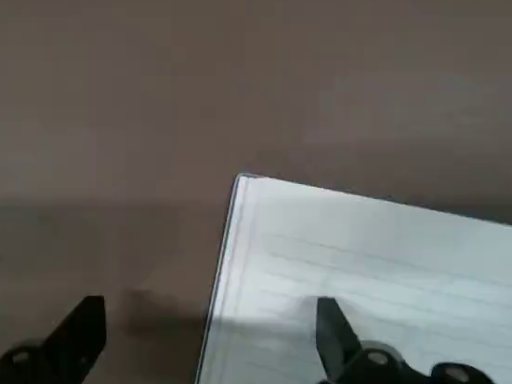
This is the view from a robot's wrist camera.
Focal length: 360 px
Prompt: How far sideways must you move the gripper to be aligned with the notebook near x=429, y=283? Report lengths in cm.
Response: 9.2 centimetres to the right, approximately.

